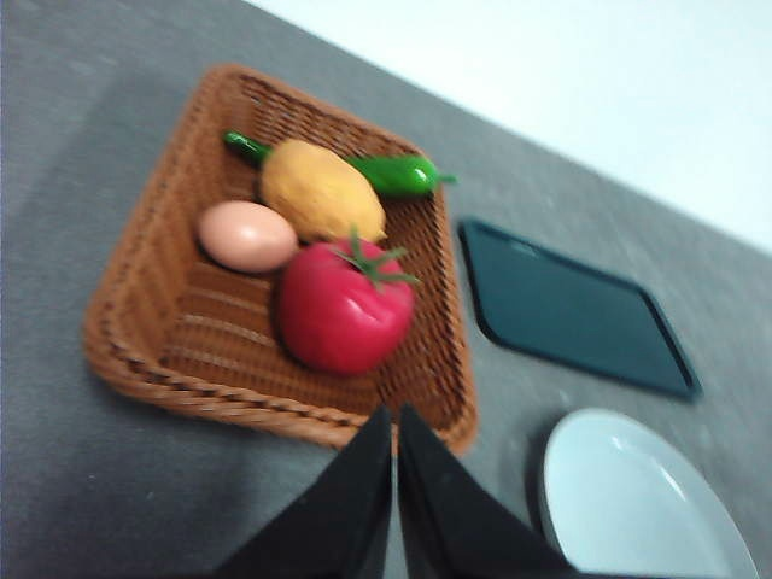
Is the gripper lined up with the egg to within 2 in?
No.
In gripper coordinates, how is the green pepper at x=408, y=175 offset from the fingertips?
Right: 0.4 in, then up: 0.3 in, then forward: 12.4 in.
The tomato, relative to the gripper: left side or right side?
Left.
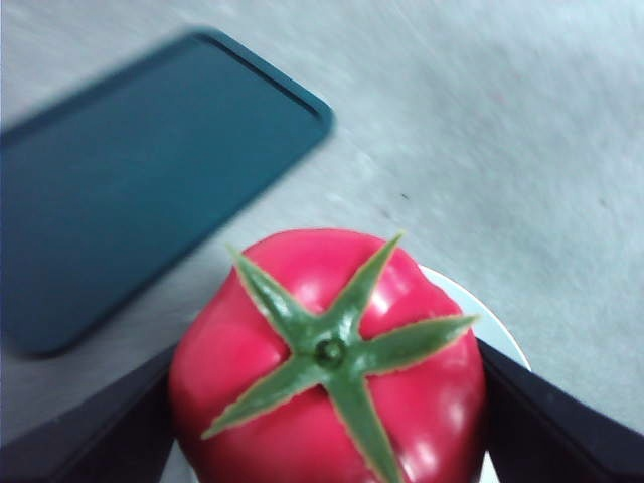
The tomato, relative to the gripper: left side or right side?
Right.
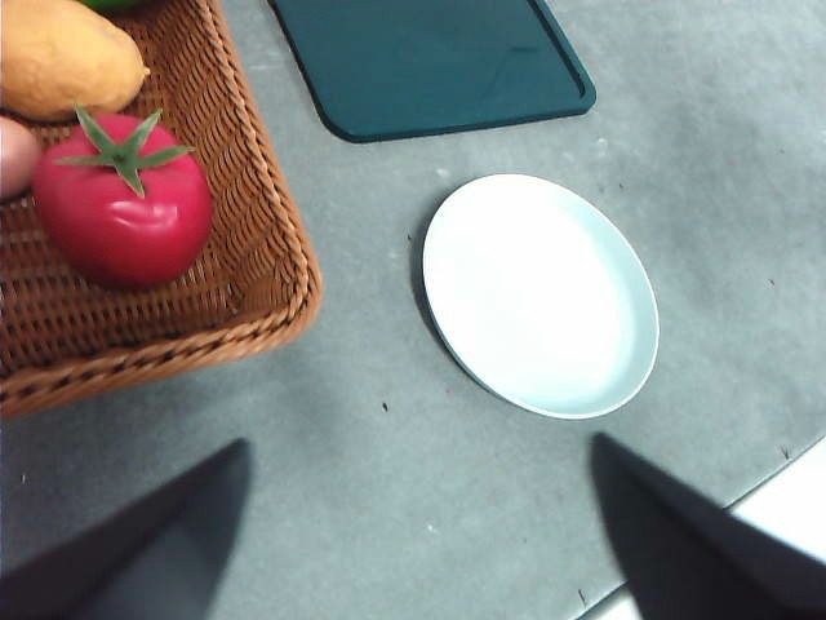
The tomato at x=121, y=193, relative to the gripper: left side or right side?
Left.
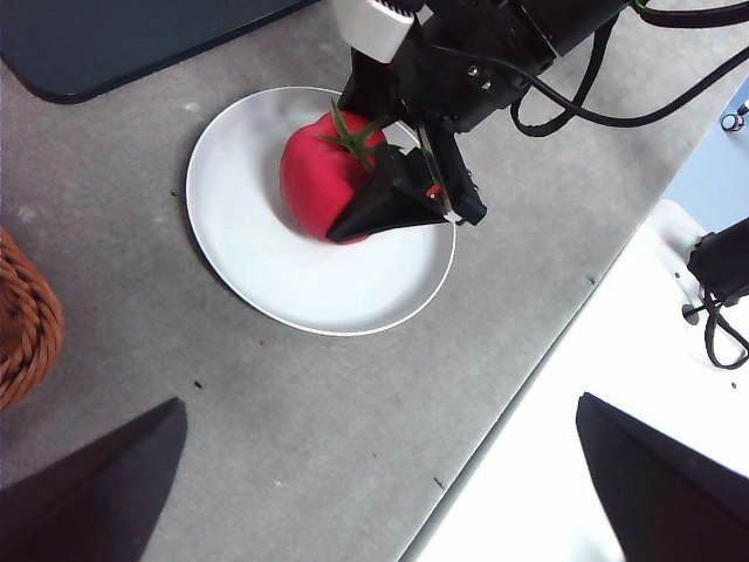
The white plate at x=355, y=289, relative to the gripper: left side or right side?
Left.
